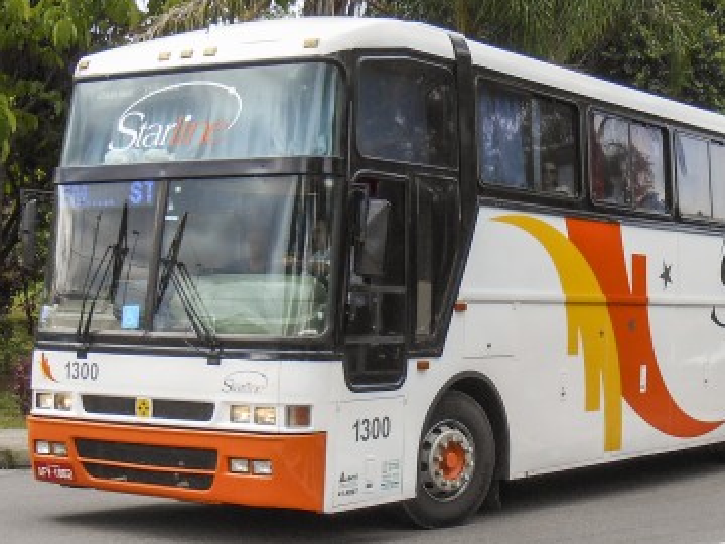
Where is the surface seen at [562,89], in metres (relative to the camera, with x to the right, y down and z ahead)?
(1.64, -1.49, 11.34)

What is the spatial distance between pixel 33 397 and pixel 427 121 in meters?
3.36

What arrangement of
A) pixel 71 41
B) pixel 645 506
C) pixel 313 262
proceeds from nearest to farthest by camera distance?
1. pixel 313 262
2. pixel 645 506
3. pixel 71 41

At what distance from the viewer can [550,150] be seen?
1115cm

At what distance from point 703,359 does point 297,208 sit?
625 cm

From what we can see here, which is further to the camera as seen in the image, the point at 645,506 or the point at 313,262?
the point at 645,506

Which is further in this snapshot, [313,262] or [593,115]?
[593,115]

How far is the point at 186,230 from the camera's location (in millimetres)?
9158

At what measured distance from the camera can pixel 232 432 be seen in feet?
29.0

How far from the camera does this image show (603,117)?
11.9 m

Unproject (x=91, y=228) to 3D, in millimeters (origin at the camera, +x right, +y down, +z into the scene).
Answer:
(-1843, -296, 9629)

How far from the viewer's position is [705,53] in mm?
29550

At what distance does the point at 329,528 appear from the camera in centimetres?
1001

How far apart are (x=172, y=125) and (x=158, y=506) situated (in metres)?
3.15

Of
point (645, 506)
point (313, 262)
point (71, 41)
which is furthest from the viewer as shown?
point (71, 41)

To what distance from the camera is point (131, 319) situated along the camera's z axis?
9308 mm

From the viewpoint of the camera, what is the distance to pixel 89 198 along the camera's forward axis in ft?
31.8

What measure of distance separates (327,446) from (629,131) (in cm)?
495

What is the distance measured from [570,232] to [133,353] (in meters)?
3.89

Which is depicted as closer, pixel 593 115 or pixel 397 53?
pixel 397 53

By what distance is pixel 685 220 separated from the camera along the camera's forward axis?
13.1 metres

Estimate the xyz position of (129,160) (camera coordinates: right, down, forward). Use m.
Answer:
(-1.58, -0.76, 9.58)

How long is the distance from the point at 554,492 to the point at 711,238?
3.09 meters
